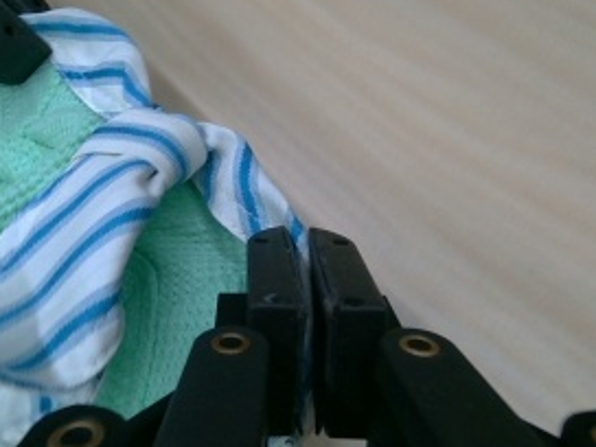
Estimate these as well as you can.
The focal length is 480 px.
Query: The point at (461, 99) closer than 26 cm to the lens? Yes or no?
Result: yes
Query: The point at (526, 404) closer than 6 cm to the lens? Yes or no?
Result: no
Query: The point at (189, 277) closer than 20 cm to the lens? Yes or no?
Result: yes
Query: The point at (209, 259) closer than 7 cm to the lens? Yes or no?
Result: no
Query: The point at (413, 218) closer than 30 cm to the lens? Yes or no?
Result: yes
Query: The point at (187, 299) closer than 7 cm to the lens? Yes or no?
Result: no
